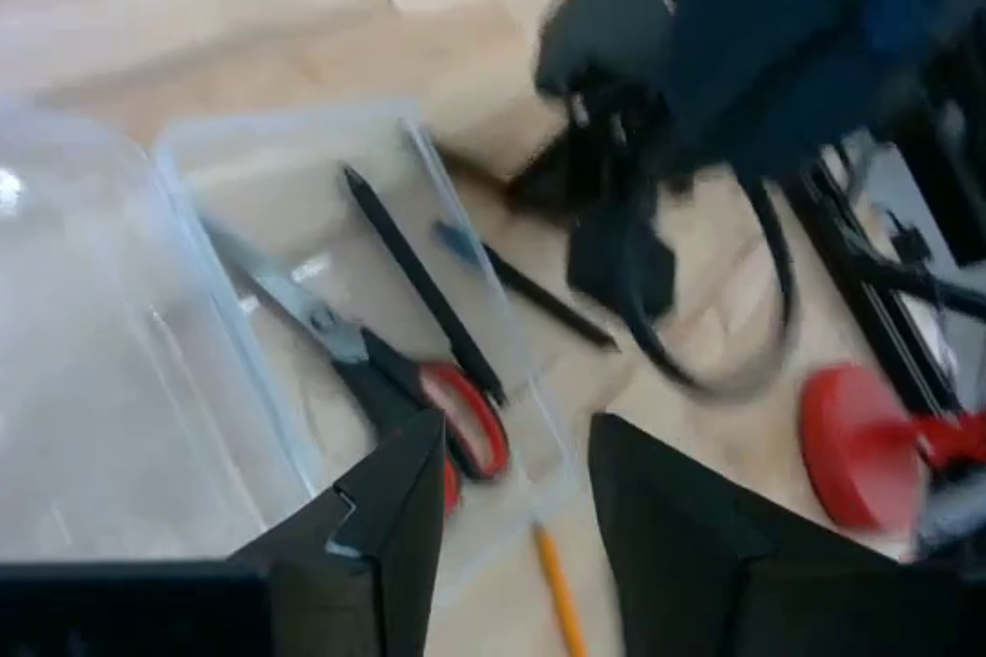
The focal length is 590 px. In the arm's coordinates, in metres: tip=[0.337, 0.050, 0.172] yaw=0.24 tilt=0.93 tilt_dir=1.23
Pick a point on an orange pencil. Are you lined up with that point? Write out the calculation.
Orange pencil: pixel (546, 550)
Going straight down, the gripper lands at: (243, 510)
Gap right in the picture ≈ 0.157 m
Gap up in the picture ≈ -0.013 m
Picture right, in the arm's axes = (cos(yaw), sin(yaw)) = (cos(0.24), sin(0.24)) = (0.971, 0.238)
Picture up, in the arm's axes = (-sin(yaw), cos(yaw)) = (-0.238, 0.971)
Move = gap right × picture right + gap up × picture up = 0.157 × (0.971, 0.238) + (-0.013) × (-0.238, 0.971) = (0.156, 0.025) m
Goal = tip + move = (0.337, 0.050) + (0.156, 0.025) = (0.493, 0.075) m
Distance to move = √(0.156² + 0.025²) = 0.158 m
Lined up (within 0.02 m)? 0.158 ≥ 0.02, so no
